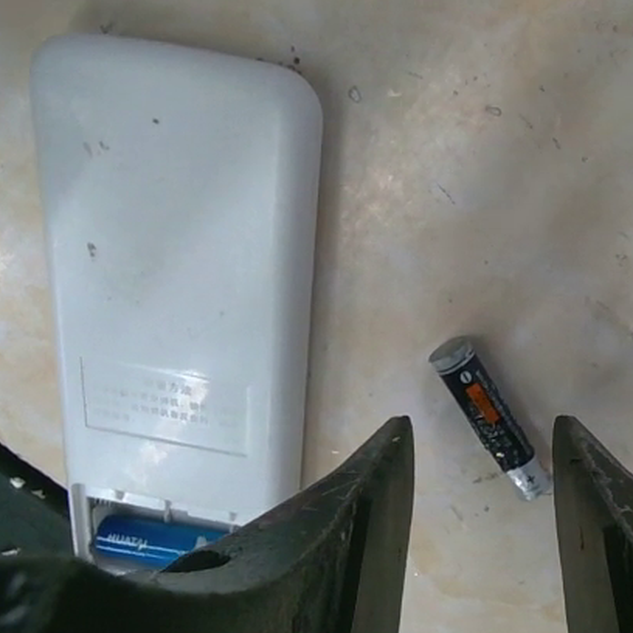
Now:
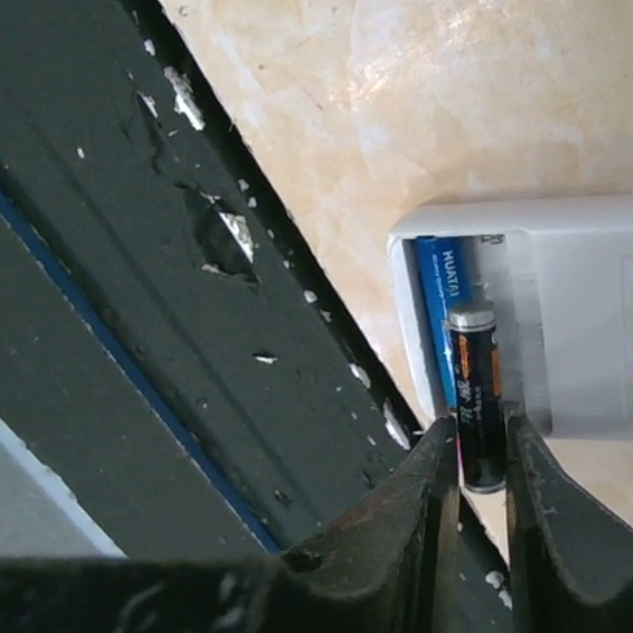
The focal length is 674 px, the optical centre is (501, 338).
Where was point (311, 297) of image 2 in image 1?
[18, 482]
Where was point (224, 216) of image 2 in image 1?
out of view
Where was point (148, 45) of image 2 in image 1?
out of view
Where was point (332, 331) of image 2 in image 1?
[50, 505]
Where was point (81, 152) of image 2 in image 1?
out of view
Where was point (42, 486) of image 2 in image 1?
out of view
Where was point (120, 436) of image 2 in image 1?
out of view
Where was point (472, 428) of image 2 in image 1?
moved
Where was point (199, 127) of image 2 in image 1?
out of view
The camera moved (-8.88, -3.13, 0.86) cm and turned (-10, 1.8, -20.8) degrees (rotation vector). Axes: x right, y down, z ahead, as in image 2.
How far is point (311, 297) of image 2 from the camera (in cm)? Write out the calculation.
In image 1: (18, 482)
Lens distortion: too large to triangulate
Depth ≈ 16.6 cm
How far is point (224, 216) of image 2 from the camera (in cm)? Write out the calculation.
In image 1: out of view, so can't triangulate
Depth ≈ 15.9 cm
